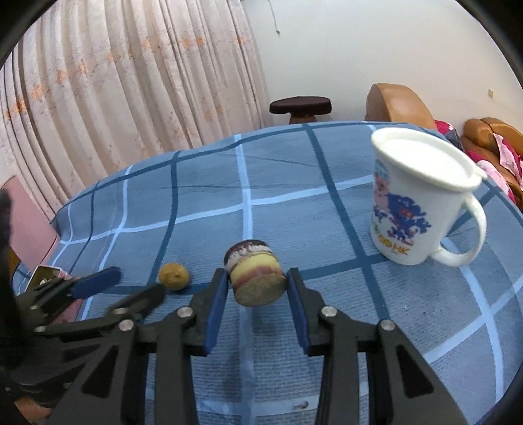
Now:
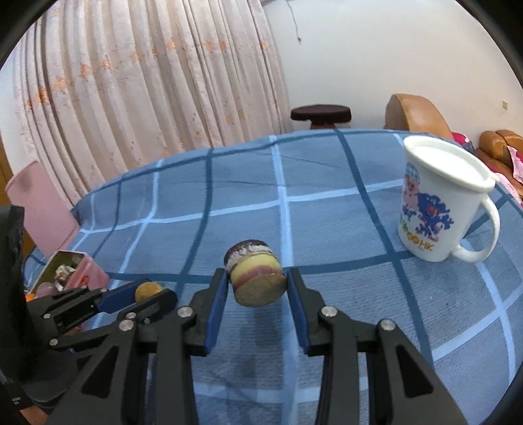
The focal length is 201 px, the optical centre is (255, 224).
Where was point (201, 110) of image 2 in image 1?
[178, 108]
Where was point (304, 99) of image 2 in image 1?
[284, 92]
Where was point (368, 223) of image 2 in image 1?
[338, 225]
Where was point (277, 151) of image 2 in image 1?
[241, 151]
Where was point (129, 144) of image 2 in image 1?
[107, 148]
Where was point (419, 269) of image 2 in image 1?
[393, 275]
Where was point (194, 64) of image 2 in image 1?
[170, 62]
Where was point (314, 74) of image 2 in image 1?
[293, 67]
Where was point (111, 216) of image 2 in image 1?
[87, 226]
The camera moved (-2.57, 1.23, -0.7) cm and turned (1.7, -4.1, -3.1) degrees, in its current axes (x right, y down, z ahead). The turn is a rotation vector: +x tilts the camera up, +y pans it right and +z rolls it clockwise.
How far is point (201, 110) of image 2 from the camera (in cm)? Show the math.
Same point in image 1: (178, 108)
Lens distortion: too large to triangulate
Depth by eye ≈ 124.0 cm
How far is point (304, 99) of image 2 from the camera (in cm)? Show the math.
Same point in image 1: (284, 92)
Lens distortion: too large to triangulate
Depth by eye ≈ 201.0 cm
